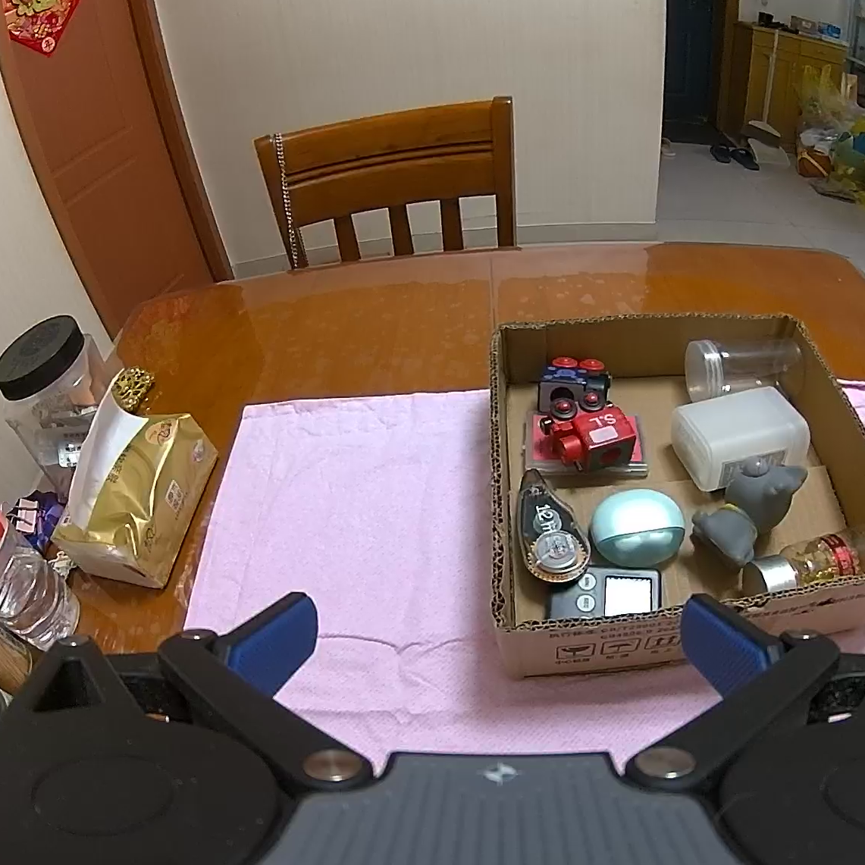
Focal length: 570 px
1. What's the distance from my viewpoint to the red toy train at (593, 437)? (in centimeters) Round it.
Its depth is about 36 centimeters.
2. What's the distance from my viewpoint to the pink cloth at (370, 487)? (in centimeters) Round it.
Its depth is about 41 centimeters.
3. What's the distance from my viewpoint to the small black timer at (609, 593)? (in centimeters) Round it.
Its depth is about 32 centimeters.
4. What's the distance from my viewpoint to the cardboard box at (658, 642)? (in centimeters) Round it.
Its depth is about 28 centimeters.
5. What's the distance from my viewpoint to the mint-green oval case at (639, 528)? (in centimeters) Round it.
Its depth is about 33 centimeters.
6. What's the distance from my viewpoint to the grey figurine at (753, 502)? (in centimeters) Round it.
Its depth is about 31 centimeters.
